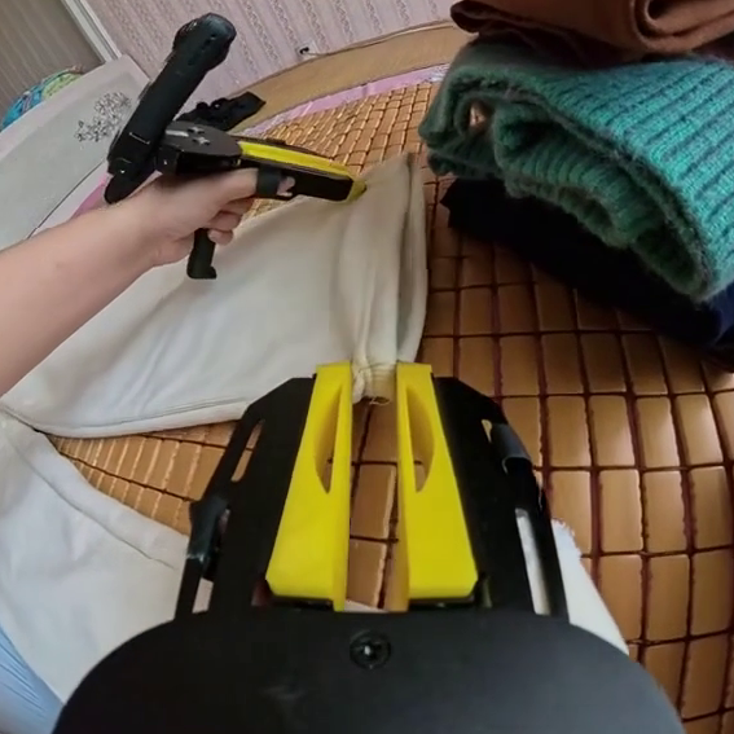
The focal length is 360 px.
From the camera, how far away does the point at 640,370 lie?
152mm

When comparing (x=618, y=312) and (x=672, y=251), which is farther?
(x=618, y=312)

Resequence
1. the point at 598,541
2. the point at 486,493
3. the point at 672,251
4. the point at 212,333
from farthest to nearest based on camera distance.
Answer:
the point at 212,333, the point at 598,541, the point at 672,251, the point at 486,493

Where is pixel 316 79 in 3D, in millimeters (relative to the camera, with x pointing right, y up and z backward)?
(-147, 813, -835)

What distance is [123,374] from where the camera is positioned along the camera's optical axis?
28.5 centimetres

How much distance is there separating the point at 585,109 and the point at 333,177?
21.2cm

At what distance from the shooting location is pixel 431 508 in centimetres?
7.1

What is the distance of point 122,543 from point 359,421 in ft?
0.562

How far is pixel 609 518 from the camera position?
0.125m

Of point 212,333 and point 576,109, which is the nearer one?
point 576,109

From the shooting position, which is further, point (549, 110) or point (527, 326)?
point (527, 326)

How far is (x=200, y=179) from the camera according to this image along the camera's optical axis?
0.717 ft

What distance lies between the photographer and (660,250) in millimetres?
101

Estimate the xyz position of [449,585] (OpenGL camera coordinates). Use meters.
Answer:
(0.015, -0.039, -0.057)

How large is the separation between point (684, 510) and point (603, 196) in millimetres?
132

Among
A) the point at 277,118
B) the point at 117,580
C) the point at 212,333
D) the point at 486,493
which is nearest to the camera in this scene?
the point at 486,493

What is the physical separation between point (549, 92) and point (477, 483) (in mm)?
132

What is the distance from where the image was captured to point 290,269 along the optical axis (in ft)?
0.894

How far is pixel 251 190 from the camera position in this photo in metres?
0.237

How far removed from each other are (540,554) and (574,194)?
123 mm

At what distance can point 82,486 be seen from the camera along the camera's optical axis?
21.4 cm

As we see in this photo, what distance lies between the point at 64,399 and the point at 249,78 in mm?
1696

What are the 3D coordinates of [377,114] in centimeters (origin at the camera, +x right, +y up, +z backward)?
(1.4, 37.5, -46.5)
